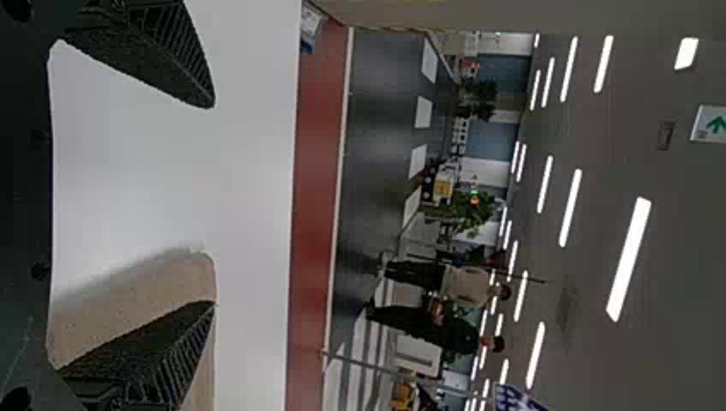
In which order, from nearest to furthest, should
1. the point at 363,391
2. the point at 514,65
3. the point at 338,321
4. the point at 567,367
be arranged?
the point at 338,321 < the point at 567,367 < the point at 363,391 < the point at 514,65

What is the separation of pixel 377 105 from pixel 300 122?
6.109 ft

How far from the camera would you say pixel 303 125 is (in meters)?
2.390

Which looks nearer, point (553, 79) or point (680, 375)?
point (680, 375)

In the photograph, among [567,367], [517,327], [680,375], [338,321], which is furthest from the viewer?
[517,327]

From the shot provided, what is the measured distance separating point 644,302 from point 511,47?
1169.7 centimetres

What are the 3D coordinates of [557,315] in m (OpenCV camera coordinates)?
(2.897, 1.673, 5.499)

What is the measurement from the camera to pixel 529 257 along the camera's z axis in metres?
8.089

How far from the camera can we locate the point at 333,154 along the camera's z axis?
2.964 meters

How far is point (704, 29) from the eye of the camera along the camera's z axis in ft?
6.668

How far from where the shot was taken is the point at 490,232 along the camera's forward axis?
13.117 meters

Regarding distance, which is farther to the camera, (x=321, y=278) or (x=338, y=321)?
(x=338, y=321)

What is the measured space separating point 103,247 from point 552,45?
38.924ft

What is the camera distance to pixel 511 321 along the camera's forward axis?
8.679m

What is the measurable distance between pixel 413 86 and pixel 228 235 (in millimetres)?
5871

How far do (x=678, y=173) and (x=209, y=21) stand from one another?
381.2 cm

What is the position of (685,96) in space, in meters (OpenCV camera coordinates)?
(2.733, -0.909, 3.112)

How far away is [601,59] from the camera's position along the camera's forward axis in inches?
217.61

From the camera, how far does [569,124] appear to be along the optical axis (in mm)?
6893

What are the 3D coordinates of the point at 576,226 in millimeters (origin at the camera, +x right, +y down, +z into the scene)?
(3108, 335, 5381)

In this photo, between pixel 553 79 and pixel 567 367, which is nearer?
pixel 567 367

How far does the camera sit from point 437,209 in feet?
28.684

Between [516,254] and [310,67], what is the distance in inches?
354.73
